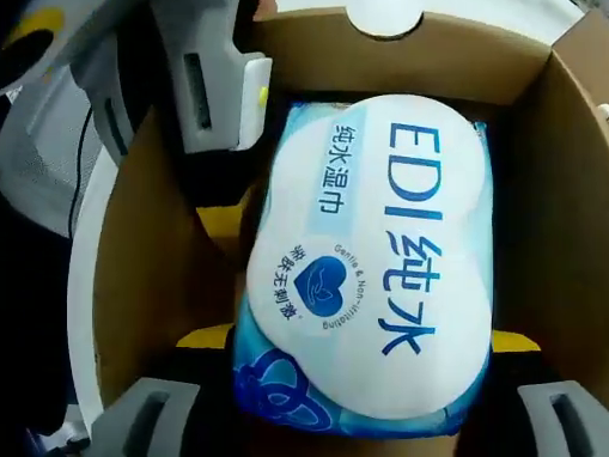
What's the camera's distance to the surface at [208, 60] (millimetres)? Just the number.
59

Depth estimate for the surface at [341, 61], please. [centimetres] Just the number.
8.4

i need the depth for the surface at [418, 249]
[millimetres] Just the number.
67

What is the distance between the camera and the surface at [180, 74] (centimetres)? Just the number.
6.2

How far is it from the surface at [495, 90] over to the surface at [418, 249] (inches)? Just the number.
3.2

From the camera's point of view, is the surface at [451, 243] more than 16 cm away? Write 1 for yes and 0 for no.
0

